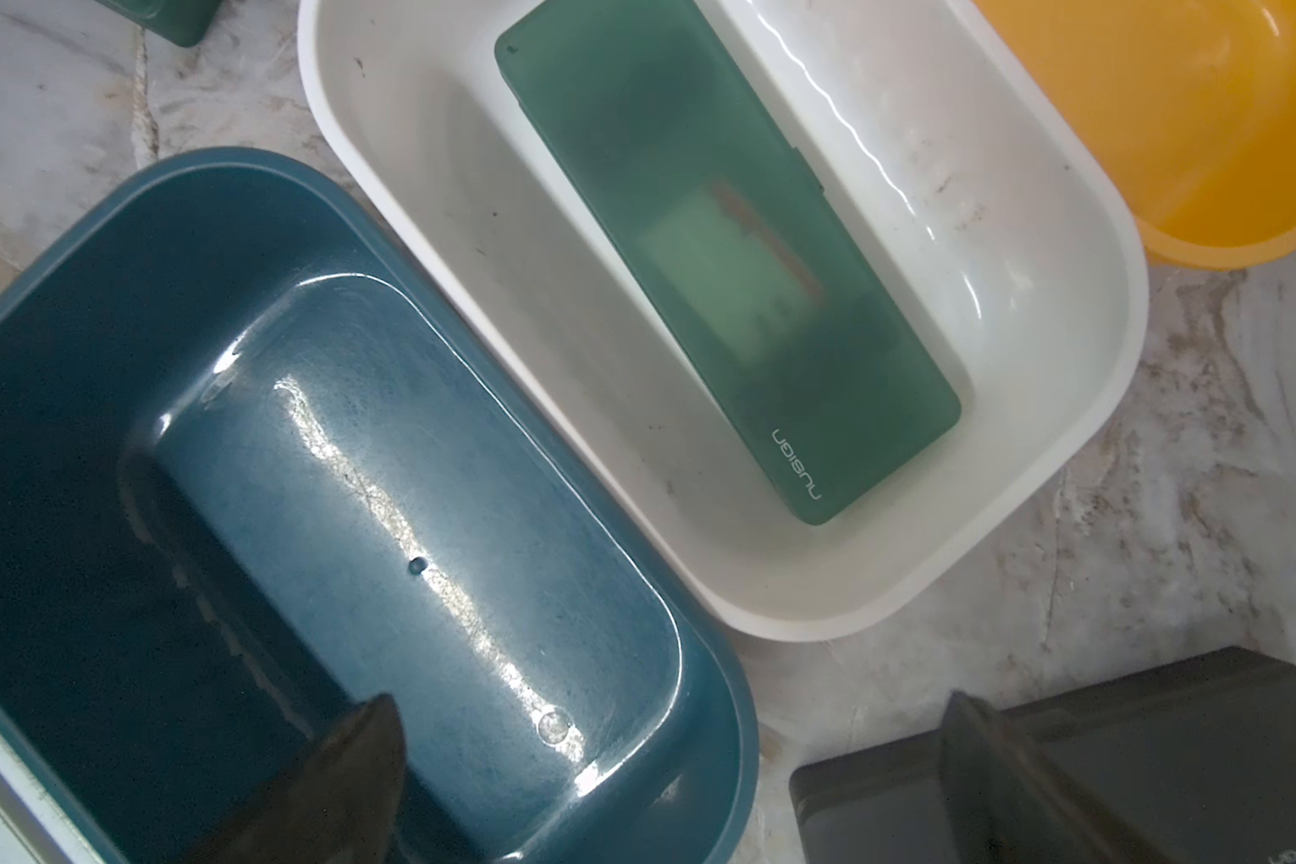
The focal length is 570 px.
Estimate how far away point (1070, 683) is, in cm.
22.9
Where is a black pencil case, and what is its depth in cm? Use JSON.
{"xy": [1148, 780], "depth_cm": 20.3}
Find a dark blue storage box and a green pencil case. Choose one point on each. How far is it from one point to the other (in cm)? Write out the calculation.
Dark blue storage box: pixel (5, 429), depth ≈ 17.5 cm
Green pencil case: pixel (725, 226), depth ≈ 20.4 cm
Offset across the image ≈ 23.5 cm
Depth offset = 20.4 - 17.5 = 2.9 cm
Straight-line distance = sqrt(offset across the image^2 + depth offset^2) = sqrt(23.5^2 + 2.9^2) = 23.7 cm
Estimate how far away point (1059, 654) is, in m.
0.23
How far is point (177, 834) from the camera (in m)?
0.17
